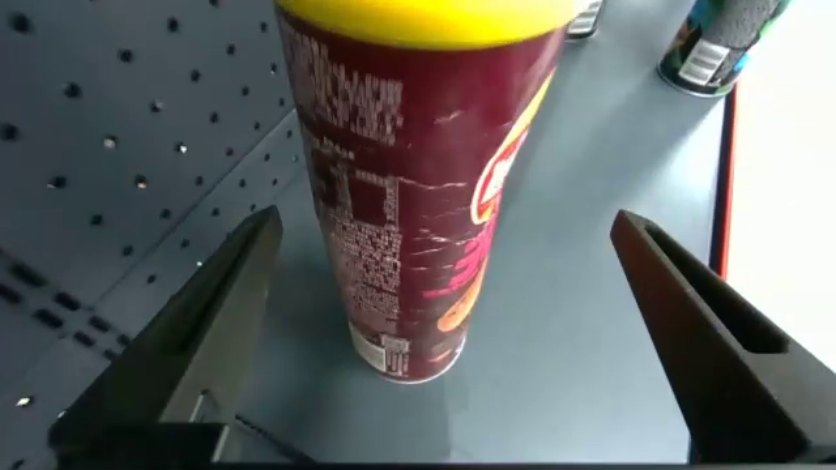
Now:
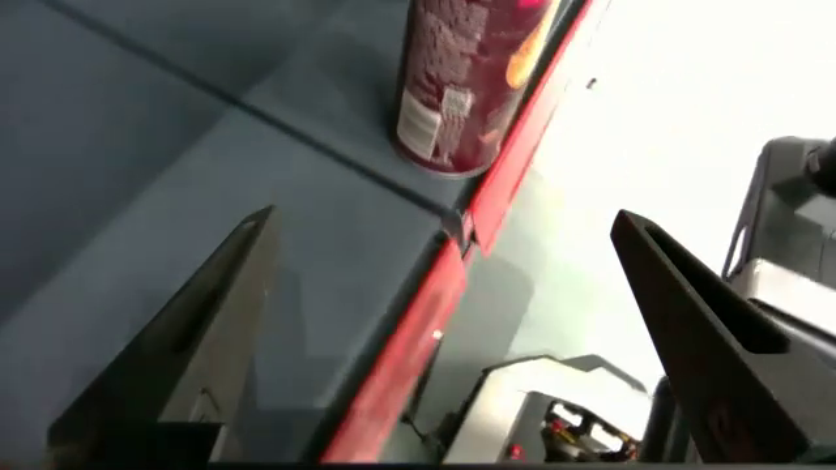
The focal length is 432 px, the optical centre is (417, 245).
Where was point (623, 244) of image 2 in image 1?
on the gripper
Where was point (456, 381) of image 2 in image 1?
out of view
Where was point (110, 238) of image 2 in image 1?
out of view
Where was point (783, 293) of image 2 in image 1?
out of view
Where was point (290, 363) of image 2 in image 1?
out of view
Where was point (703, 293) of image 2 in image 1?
on the gripper
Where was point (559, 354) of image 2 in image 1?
out of view
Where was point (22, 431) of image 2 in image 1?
out of view
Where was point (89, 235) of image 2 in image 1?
out of view
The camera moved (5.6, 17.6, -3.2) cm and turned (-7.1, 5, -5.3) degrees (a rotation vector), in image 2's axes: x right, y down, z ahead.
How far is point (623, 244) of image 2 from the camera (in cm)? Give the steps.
Same point in image 1: it moves with the camera, so can't triangulate
Depth by eye ~ 12.2 cm
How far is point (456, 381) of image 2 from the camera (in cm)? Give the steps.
Same point in image 1: out of view, so can't triangulate
Depth by eye ~ 110.5 cm
